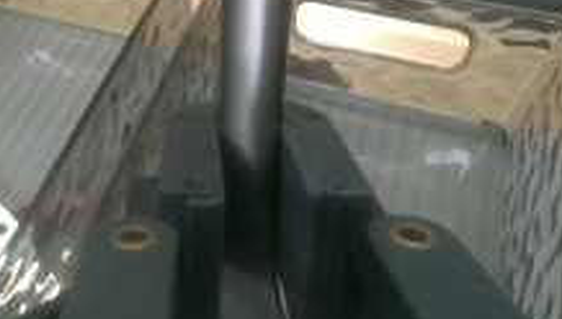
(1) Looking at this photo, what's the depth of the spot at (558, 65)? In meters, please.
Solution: around 0.251 meters
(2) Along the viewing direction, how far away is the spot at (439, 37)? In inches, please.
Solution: around 10.5 inches
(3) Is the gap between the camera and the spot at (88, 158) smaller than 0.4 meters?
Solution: yes
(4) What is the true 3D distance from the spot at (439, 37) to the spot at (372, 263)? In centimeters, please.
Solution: around 21.4 centimeters
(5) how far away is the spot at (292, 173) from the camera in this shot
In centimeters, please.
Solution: around 8.7 centimeters
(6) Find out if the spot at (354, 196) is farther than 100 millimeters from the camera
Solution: no
